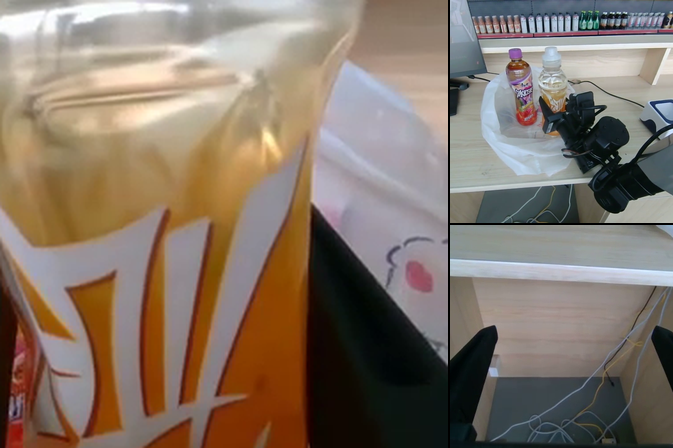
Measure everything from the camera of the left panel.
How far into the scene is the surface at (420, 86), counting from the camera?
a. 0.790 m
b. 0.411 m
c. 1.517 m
b.

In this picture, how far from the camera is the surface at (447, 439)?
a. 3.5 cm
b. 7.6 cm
b.

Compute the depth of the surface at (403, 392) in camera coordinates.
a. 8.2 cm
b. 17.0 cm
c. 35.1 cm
a.

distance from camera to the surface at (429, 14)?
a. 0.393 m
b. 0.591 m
a.

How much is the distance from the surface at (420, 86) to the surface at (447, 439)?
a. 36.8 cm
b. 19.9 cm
a.

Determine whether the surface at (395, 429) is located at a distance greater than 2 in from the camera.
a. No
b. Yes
b.

